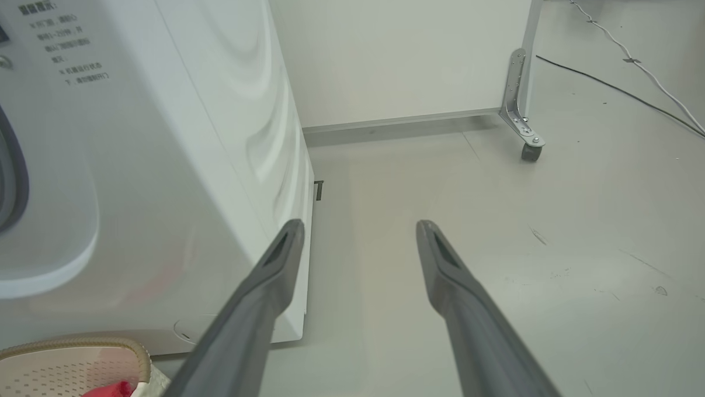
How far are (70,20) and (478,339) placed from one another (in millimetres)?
241

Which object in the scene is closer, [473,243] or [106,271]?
[106,271]

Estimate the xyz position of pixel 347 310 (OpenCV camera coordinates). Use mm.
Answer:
(-10, 194, 484)

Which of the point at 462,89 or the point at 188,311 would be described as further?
the point at 462,89

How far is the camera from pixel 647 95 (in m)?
0.975

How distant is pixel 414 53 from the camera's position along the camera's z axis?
0.730m

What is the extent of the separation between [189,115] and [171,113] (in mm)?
21

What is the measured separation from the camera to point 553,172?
715mm

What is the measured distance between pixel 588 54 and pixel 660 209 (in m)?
1.089

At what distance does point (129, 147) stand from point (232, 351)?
0.673ft

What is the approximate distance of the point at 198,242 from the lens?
0.263 m

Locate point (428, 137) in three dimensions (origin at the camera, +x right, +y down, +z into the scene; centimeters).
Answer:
(23.1, -18.7, 90.9)

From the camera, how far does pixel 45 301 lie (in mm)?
298

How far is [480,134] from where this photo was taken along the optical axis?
89.1 centimetres

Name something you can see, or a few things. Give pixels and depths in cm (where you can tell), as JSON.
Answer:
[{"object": "grey seal", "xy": [13, 166]}, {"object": "washing machine", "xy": [167, 138], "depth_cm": 19.9}]

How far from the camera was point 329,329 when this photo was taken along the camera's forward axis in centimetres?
46.1

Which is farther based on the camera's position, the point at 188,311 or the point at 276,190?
the point at 276,190

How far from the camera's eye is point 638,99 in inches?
37.75
